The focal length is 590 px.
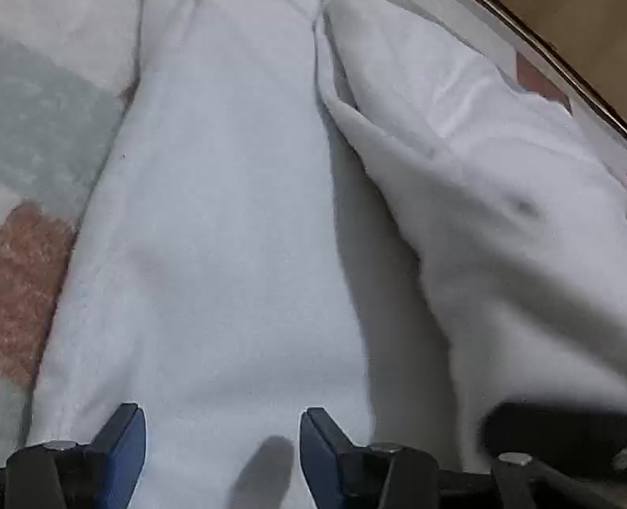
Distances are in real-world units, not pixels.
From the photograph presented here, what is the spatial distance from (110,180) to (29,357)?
0.066 metres

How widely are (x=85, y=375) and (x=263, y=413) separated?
0.056m

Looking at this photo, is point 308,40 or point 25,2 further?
point 308,40

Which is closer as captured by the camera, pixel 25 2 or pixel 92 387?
pixel 92 387

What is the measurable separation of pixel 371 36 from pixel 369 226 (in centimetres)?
10.9

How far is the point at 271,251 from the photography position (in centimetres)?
21.2

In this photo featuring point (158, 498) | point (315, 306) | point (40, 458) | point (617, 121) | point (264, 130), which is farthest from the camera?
point (617, 121)

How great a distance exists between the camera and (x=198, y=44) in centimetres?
24.3

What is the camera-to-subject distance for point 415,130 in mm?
247

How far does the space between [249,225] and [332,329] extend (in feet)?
0.154

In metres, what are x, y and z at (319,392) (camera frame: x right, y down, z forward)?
(0.002, 0.044, 0.190)

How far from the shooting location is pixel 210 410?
17.0 centimetres

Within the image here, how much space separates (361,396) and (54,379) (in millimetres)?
100

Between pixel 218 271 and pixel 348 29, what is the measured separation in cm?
15.8

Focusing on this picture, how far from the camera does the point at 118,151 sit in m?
0.199

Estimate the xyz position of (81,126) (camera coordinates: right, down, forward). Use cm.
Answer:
(-8.5, -4.9, 20.8)

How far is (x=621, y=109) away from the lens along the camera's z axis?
1.879 feet

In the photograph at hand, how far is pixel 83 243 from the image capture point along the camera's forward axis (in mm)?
175

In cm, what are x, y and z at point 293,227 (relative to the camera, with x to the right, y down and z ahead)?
(-0.7, -1.0, 22.2)

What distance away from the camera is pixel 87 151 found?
0.203 m

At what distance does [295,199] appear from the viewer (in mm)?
230

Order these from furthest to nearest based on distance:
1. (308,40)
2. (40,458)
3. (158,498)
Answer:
(308,40) → (158,498) → (40,458)

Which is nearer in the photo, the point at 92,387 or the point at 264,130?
the point at 92,387
